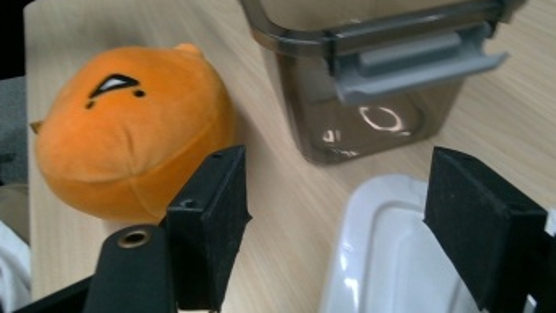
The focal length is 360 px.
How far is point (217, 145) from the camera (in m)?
0.23
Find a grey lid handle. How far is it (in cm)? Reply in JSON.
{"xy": [426, 61], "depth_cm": 19.5}
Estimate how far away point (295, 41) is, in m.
0.17
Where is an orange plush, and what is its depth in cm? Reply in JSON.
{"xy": [141, 118], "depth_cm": 19.6}
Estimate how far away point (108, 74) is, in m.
0.21
